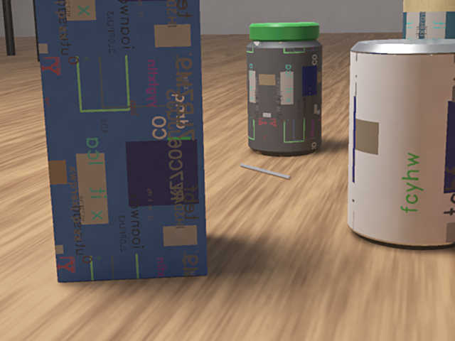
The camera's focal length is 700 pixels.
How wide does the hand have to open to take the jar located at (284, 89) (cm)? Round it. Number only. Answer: 7
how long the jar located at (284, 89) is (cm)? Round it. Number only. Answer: 12
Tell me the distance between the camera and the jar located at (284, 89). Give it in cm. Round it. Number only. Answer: 61
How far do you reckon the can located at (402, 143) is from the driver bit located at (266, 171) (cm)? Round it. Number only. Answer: 21
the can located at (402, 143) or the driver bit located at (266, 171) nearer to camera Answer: can
